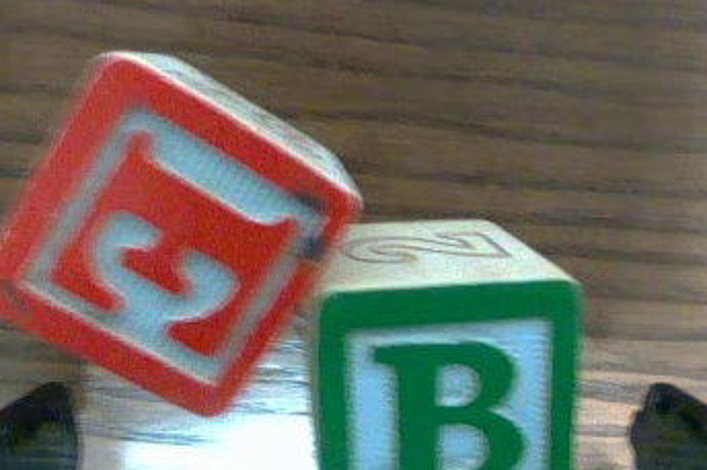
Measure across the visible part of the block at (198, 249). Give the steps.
Real size ≈ 2.9 cm
Opposite edges: (43, 160), (294, 305)
Size in the image = sqrt((294 - 43)^2 + (305 - 160)^2) = 290 px
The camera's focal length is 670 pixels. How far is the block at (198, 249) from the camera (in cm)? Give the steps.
Distance = focal length * real size / size in the image = 670 * 2.9 / 290 = 6.7 cm
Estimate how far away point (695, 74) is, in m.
0.102
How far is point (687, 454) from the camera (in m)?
0.077
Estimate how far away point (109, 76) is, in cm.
6.3
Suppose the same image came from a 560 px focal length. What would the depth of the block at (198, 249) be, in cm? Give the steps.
Distance = focal length * real size / size in the image = 560 * 2.9 / 290 = 5.6 cm
